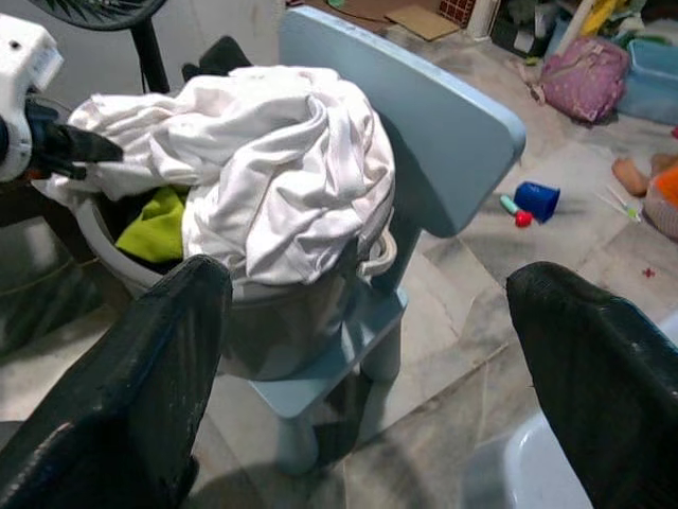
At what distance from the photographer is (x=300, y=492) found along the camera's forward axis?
0.84 metres

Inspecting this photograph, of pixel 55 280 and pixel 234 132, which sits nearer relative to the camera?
pixel 234 132

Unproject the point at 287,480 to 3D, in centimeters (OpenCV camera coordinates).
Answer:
(-10.2, 45.8, 84.8)

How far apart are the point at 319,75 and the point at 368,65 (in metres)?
0.07

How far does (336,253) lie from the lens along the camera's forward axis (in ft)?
1.27

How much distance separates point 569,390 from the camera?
0.261 ft

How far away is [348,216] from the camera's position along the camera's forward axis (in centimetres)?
38.4

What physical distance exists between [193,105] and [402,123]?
0.809 feet

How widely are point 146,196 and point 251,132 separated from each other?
133 millimetres

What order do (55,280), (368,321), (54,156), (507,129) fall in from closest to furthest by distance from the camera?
(54,156), (507,129), (368,321), (55,280)

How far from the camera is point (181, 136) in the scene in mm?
407

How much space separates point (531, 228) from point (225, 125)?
1.10 meters

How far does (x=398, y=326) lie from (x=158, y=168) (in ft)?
1.82

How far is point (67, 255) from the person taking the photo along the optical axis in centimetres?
92.4

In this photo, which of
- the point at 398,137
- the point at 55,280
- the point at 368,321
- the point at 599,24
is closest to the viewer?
the point at 398,137

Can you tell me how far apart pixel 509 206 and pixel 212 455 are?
1039mm

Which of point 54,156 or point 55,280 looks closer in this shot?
point 54,156

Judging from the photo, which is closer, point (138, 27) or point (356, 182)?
point (356, 182)

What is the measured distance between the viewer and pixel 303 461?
0.82 metres

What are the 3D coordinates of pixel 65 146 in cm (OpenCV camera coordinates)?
(-24.1, -9.0, 37.7)

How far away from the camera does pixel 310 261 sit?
367mm

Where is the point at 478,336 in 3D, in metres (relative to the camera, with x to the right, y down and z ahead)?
(0.340, 0.214, 1.052)

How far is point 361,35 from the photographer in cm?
52.5
